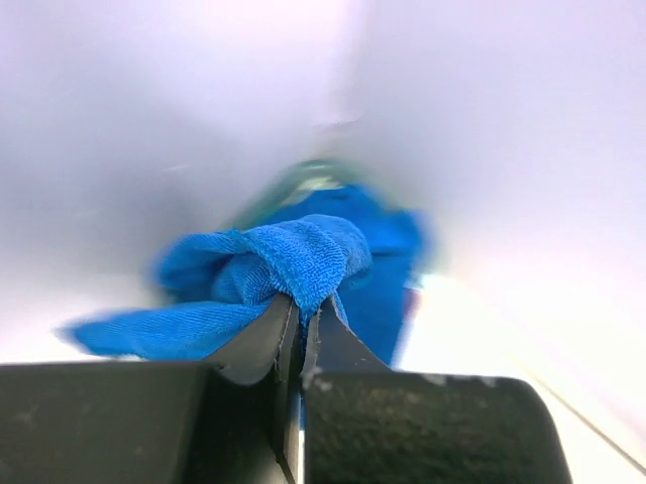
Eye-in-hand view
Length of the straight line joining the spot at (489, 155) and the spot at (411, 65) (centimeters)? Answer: 12.3 centimeters
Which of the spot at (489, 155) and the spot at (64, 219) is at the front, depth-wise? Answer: The spot at (64, 219)
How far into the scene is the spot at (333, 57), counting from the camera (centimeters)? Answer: 46.3 centimeters
